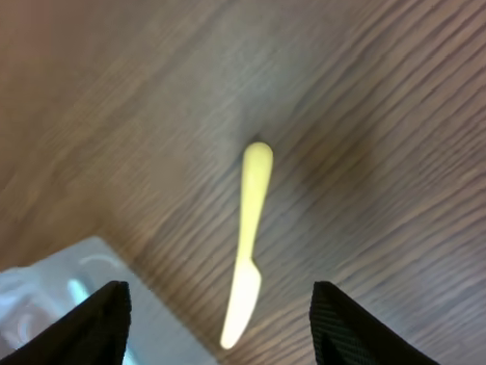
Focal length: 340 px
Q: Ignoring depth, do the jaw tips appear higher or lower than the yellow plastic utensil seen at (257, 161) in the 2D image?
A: lower
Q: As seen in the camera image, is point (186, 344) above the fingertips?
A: no
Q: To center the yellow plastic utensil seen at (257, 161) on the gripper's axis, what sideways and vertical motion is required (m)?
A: right 0.032 m, down 0.026 m
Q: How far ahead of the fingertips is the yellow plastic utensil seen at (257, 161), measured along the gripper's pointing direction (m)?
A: 0.169 m
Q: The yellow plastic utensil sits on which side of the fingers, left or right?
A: right
